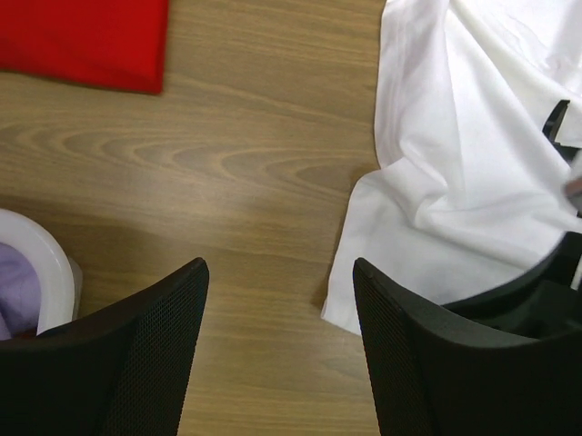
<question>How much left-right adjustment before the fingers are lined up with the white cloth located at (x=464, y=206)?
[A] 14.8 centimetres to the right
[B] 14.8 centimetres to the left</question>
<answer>A</answer>
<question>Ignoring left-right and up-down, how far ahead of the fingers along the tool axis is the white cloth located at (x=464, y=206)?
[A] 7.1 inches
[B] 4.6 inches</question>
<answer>B</answer>
